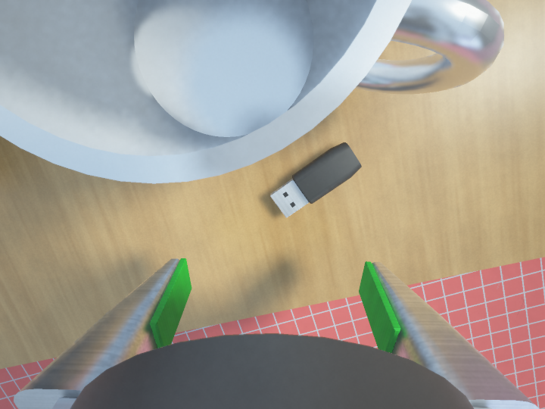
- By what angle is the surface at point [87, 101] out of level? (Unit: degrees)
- 87°
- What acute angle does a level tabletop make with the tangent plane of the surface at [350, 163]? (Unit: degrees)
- 7°
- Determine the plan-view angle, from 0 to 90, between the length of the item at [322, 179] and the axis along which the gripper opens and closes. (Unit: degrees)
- 36°
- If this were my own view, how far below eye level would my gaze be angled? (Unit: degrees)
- 77°
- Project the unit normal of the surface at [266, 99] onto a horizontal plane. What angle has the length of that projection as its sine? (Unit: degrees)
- 0°
